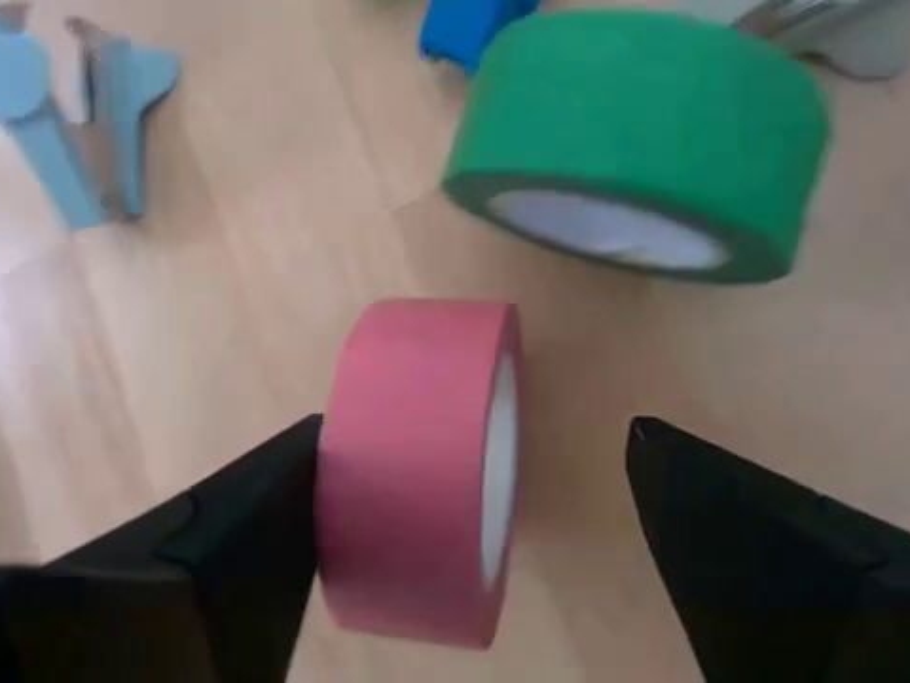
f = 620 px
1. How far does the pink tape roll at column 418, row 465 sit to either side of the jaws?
1.2 cm to the left to line up with the pink tape roll at column 418, row 465.
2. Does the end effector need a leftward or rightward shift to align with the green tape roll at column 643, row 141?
Confirmed: right.
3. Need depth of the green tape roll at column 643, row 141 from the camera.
Somewhere near 8.3 cm.
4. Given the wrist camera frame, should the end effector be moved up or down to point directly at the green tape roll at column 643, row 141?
Up.
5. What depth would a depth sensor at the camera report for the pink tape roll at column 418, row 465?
It's 8.7 cm away.
